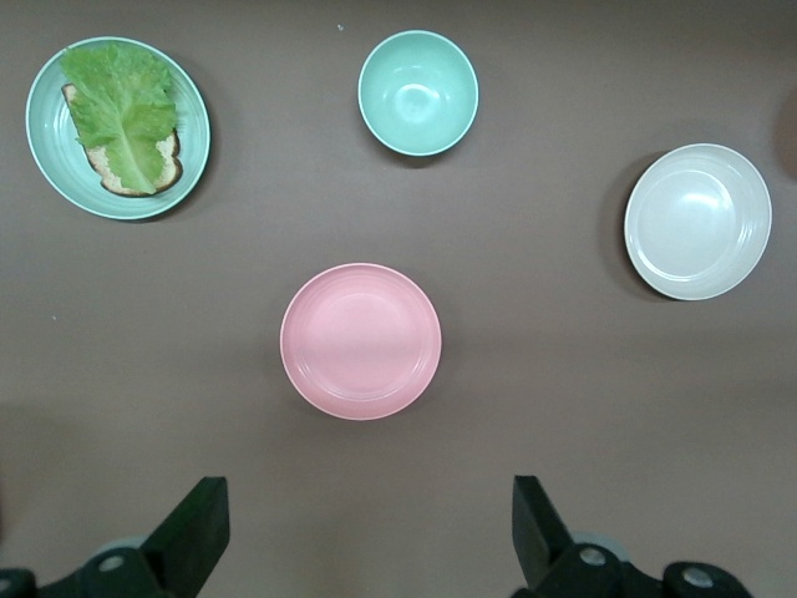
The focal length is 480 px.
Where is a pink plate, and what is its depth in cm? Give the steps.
Pixel: (361, 341)
Endpoints: (304, 285), (416, 397)
Size in pixels = √((416 − 304)² + (397 − 285)²) = 158 px
True size ≈ 19.9 cm
Distance from the camera = focal length × true size ÷ size in pixels = 480 × 19.9 ÷ 158 = 60.5 cm
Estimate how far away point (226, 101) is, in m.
0.571
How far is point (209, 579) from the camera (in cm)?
65.0
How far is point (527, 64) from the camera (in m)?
0.588
